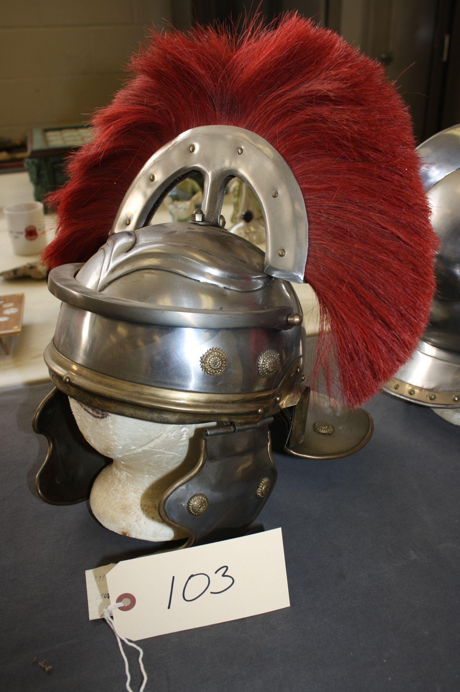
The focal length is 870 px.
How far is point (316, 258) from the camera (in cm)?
75.6
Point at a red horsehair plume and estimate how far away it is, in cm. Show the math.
Pixel: (320, 155)
Edge pixels: (132, 58), (434, 285)
Size in the image = sqrt((434 - 132)**2 + (285 - 58)**2) = 378 px
Physical size ~ 32.4 cm
Distance = focal length * physical size / size in the image = 870 * 32.4 / 378 = 74.6 cm
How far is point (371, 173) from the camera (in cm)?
73.4
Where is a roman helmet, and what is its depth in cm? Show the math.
Pixel: (225, 284)
Edge pixels: (163, 517), (312, 23)
Size in the image = sqrt((312 - 163)**2 + (517 - 23)**2) = 516 px
Physical size ~ 44.1 cm
Distance = focal length * physical size / size in the image = 870 * 44.1 / 516 = 74.4 cm
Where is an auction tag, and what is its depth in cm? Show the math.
Pixel: (199, 585)
Edge pixels: (112, 605), (285, 566)
Size in the image = sqrt((285 - 112)**2 + (605 - 566)**2) = 177 px
Physical size ~ 14.8 cm
Distance = focal length * physical size / size in the image = 870 * 14.8 / 177 = 72.7 cm
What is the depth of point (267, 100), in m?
0.757
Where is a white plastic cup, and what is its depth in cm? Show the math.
Pixel: (26, 227)
Edge pixels: (21, 202), (32, 254)
Size in the image = sqrt((32 - 21)**2 + (254 - 202)**2) = 53 px
Physical size ~ 9.0 cm
Distance = focal length * physical size / size in the image = 870 * 9.0 / 53 = 147.7 cm
